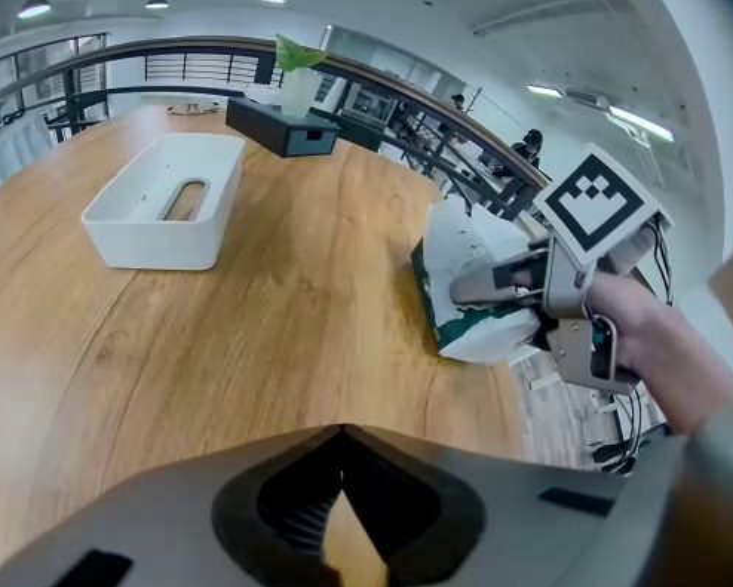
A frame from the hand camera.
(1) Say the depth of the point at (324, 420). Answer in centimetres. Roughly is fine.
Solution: 15
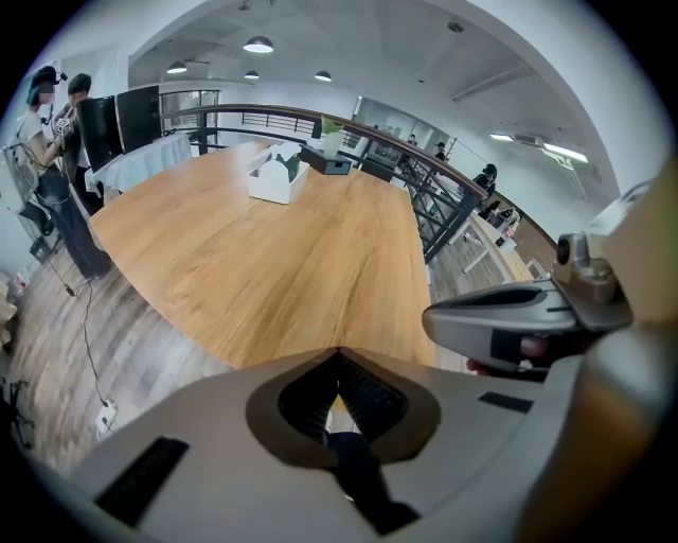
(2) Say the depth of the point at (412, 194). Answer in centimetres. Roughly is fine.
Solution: 297
